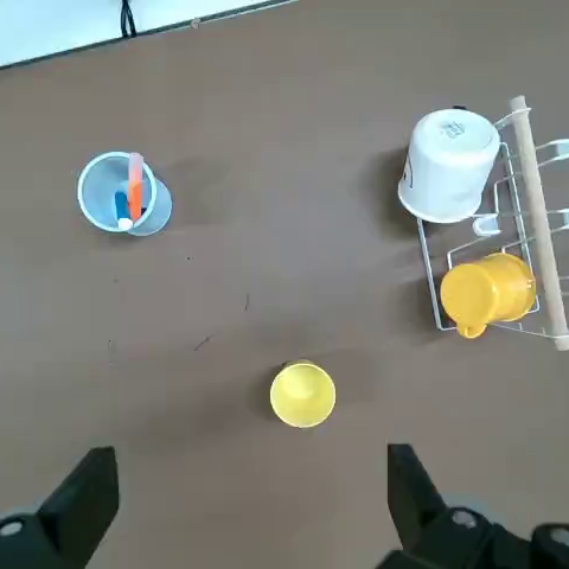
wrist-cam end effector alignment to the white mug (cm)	right: 17.8, up: 15.9
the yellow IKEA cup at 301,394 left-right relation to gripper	right
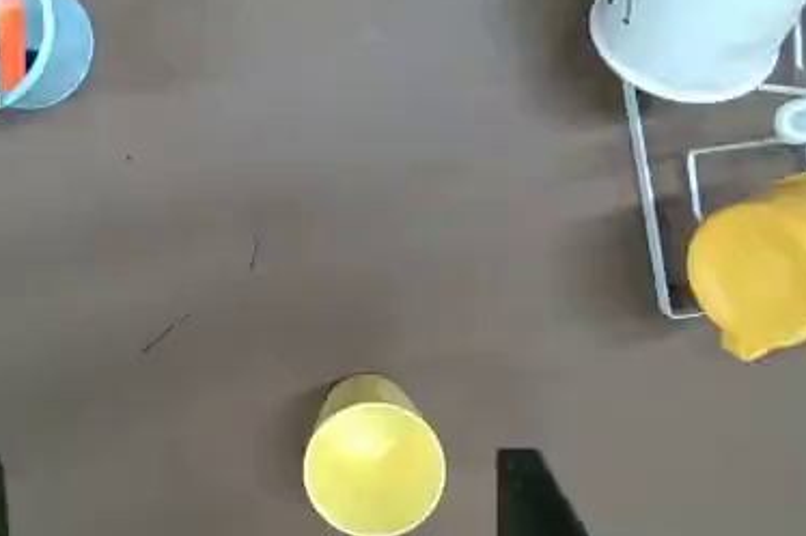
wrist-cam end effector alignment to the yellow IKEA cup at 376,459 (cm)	right: 4.9, down: 15.7
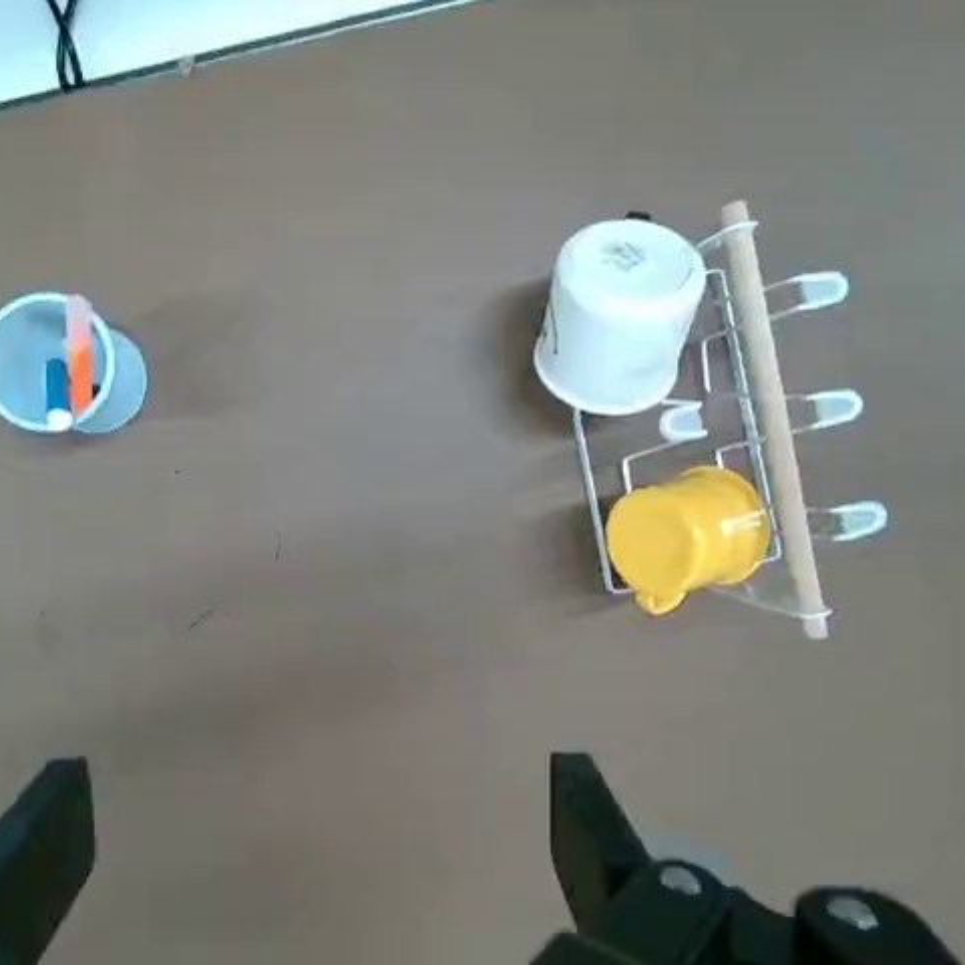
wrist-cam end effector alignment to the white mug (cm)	right: 15.6, up: 13.8
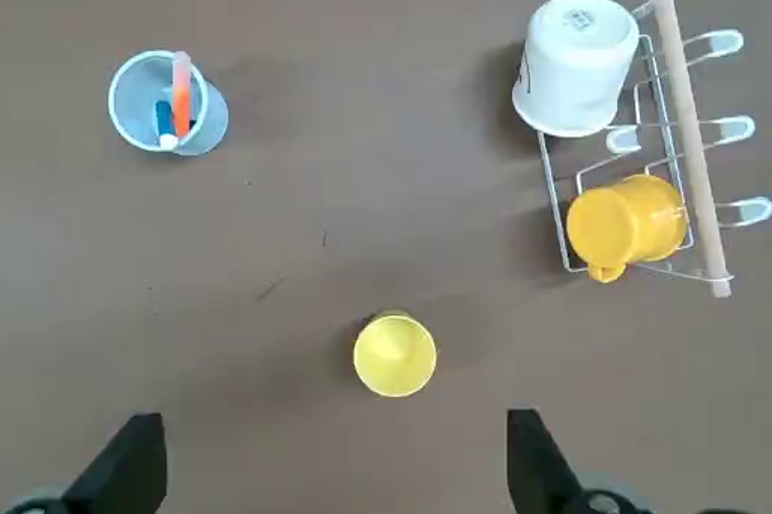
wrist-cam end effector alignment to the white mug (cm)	right: 17.3, up: 15.6
